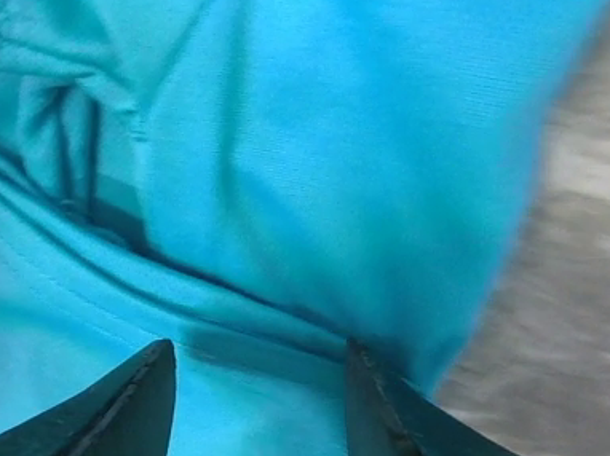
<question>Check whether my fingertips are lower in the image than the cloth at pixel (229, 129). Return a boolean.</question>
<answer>true</answer>
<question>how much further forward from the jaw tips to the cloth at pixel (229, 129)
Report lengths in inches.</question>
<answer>1.1</answer>
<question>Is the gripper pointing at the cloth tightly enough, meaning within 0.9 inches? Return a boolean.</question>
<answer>false</answer>
